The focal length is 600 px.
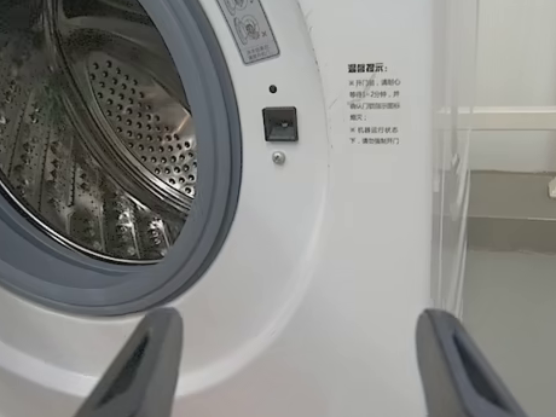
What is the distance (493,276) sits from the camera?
1050 millimetres

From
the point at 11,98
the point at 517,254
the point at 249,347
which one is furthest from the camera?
the point at 517,254

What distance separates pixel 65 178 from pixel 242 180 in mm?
437

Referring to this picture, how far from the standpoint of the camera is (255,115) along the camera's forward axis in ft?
1.22

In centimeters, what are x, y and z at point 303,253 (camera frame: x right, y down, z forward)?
(1.5, 3.0, 39.3)

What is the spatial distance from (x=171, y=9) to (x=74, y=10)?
47.6cm

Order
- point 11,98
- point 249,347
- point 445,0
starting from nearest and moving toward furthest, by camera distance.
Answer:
point 445,0 → point 249,347 → point 11,98

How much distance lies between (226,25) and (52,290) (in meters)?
0.27

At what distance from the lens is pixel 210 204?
1.326 ft

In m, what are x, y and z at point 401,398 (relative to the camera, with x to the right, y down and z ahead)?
(0.083, 0.130, 0.398)

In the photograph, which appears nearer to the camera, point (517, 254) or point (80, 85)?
point (80, 85)

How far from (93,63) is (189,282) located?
0.46 meters

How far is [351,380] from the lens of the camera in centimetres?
40.5

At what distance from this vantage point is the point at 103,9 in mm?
751

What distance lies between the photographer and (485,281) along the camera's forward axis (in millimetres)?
1037

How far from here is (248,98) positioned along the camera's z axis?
371mm

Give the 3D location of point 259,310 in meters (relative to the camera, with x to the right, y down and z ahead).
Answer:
(-0.016, 0.073, 0.425)

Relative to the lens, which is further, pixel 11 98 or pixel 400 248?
pixel 11 98

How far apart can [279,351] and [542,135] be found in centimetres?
98.1

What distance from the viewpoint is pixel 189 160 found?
80.5cm

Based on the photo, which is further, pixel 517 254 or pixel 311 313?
pixel 517 254

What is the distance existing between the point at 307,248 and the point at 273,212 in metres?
0.03

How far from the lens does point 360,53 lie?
1.054 ft
